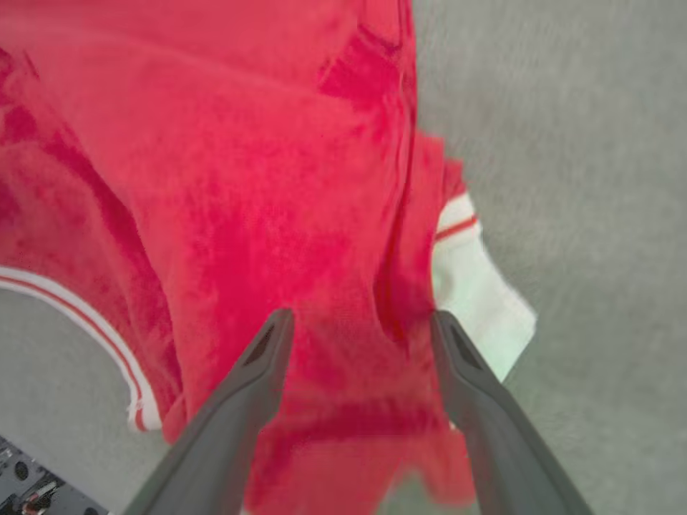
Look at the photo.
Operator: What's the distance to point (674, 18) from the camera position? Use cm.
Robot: Approx. 14.5 cm.
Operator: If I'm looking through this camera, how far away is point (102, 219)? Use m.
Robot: Approx. 0.193 m.
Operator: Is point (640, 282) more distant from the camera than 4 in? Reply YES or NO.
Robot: YES.
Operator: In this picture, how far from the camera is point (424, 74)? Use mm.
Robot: Approx. 161 mm.
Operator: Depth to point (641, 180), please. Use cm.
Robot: Approx. 14.1 cm.
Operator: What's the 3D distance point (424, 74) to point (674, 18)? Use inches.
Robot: Approx. 4.5 in.
